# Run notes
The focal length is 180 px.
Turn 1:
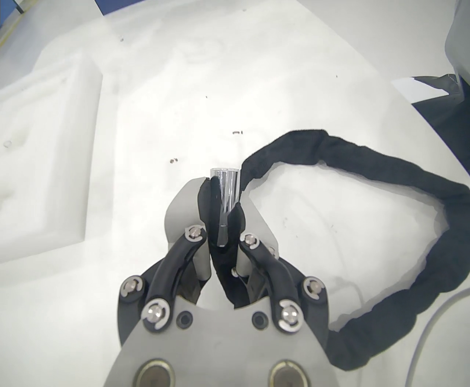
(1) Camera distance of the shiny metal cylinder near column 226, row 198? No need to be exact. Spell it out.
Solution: eleven centimetres
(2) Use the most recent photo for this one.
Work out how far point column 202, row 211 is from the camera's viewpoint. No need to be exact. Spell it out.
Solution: ten centimetres
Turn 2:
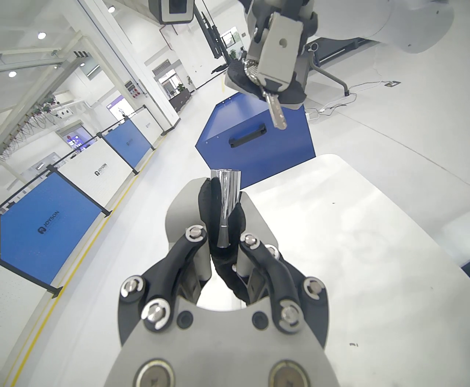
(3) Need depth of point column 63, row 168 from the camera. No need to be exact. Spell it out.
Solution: two hundred seventy-nine centimetres
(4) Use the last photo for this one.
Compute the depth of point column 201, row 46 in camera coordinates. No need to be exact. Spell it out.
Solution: five hundred sixty-seven centimetres
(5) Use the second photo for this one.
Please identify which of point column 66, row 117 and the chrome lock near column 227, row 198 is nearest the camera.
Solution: the chrome lock near column 227, row 198
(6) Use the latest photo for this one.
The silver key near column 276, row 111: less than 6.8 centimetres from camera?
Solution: no
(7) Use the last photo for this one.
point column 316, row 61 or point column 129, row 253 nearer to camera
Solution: point column 129, row 253
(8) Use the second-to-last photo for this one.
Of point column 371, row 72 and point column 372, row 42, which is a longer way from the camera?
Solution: point column 372, row 42
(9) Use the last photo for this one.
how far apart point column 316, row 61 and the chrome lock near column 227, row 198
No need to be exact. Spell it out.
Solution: four hundred forty-one centimetres
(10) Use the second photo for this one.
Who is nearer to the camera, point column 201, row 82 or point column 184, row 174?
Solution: point column 184, row 174
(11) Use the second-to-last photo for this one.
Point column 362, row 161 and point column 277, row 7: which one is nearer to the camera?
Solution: point column 362, row 161
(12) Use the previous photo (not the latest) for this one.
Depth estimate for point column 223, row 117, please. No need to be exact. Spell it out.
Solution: twenty-two centimetres
